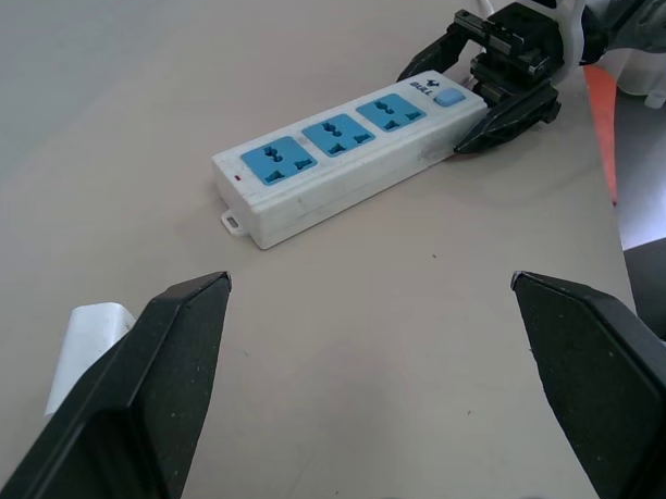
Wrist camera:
When point (x=606, y=186) and point (x=330, y=107) are compared by distance to the camera, the closer is point (x=606, y=186).
Between point (x=335, y=404) and point (x=253, y=266), the distance is 9.0 centimeters.
distance from point (x=444, y=228) to point (x=242, y=258) is roughly 11.8 centimeters
From where the picture was taken, point (x=335, y=404) is about 18.3 centimeters away.
In camera coordinates, point (x=242, y=258) has a depth of 24.1 centimeters.
The straight-line distance between point (x=606, y=186) and point (x=330, y=107) is 20.2 centimeters.
